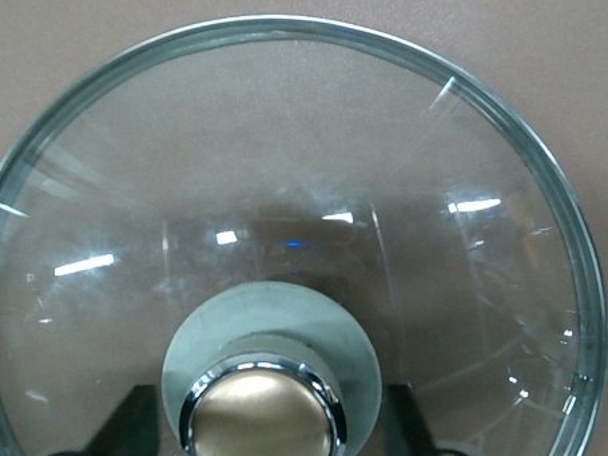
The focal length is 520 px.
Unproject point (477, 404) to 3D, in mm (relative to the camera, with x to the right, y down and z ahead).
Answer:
(66, 67, 200)

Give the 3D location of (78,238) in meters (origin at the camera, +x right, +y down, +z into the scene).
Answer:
(-0.086, 0.004, 0.196)

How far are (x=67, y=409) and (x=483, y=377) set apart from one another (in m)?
0.16

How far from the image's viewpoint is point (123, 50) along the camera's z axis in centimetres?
18.5

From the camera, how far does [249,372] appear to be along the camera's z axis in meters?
0.14

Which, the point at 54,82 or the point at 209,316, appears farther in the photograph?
the point at 54,82

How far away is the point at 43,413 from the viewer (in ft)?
0.68

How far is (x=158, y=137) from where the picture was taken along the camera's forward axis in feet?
0.62

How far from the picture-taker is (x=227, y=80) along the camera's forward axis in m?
0.19

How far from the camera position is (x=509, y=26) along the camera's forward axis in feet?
0.59

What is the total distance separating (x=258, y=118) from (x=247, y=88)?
11 millimetres

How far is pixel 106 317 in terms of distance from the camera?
20.1 cm

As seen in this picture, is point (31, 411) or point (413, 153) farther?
point (31, 411)

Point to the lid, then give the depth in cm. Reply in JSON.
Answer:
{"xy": [273, 151], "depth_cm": 18.9}

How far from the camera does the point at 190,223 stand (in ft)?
0.64

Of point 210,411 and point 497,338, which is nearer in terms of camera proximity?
point 210,411

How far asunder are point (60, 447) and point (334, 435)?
5.17 inches

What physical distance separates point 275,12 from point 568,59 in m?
0.10
